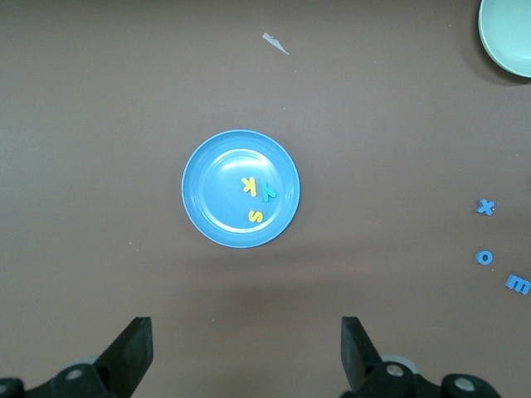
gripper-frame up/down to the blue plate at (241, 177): 3 in up
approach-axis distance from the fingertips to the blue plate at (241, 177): 16 in
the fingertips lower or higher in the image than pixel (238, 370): higher
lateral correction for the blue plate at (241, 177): left
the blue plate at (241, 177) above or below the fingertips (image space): above
